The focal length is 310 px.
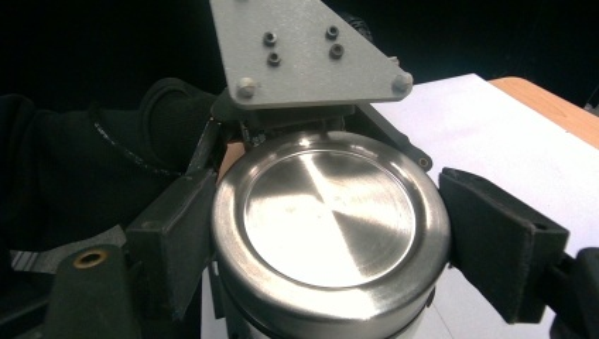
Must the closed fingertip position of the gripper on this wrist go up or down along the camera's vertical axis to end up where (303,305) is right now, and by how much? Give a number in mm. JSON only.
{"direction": "down", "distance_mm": 23}

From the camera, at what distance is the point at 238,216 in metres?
0.08

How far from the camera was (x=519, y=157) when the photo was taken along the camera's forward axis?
1.279 ft

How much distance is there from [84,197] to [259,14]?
0.867 ft

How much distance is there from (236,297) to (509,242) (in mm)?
65

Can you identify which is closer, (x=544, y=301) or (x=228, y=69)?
(x=544, y=301)

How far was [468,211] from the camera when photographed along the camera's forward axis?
0.262 ft

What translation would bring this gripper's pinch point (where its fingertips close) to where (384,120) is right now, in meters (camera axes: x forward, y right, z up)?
(0.040, 0.034, 0.031)

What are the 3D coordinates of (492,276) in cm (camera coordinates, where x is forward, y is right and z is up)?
(7.3, 4.6, -2.5)

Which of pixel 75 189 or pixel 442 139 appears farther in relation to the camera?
pixel 442 139

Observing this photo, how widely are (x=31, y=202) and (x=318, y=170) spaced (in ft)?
0.96

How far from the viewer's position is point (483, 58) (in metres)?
1.02

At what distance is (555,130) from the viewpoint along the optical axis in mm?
426

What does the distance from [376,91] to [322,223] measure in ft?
0.16

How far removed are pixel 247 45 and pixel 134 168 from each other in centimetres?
21.1

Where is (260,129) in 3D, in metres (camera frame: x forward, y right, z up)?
(0.139, -0.017, 0.018)

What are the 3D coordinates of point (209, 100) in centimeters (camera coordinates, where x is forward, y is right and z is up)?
(23.7, -6.9, 5.3)

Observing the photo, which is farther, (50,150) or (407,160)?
(50,150)

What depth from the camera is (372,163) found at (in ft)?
0.31

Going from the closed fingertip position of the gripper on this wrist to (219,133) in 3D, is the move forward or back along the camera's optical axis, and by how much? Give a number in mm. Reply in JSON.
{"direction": "forward", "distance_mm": 33}

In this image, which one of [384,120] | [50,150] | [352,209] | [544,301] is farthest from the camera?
[50,150]

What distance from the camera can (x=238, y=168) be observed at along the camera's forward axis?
3.71 inches

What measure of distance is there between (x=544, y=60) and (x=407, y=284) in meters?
1.34

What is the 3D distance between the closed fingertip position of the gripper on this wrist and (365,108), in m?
0.06

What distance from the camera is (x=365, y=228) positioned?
0.268 ft

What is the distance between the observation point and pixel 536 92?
52.5 cm

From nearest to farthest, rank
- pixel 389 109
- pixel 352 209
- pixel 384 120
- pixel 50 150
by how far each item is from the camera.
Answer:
pixel 352 209 → pixel 384 120 → pixel 50 150 → pixel 389 109
